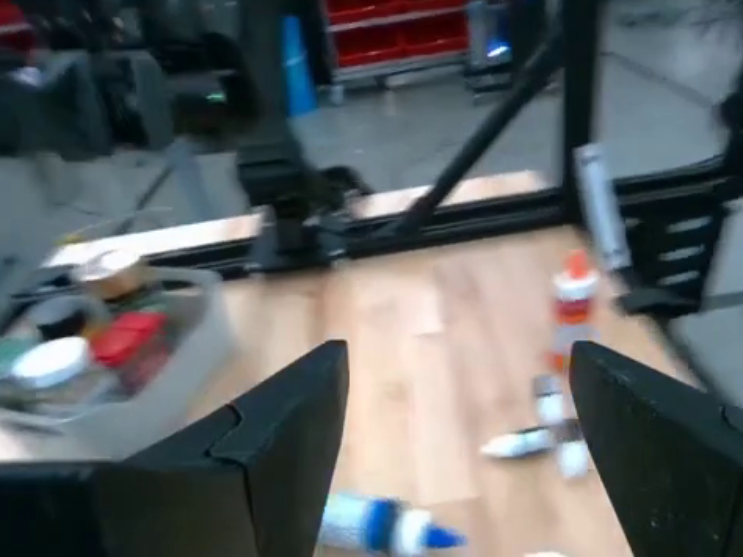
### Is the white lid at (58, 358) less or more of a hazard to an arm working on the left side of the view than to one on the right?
more

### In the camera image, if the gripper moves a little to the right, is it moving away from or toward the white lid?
away from

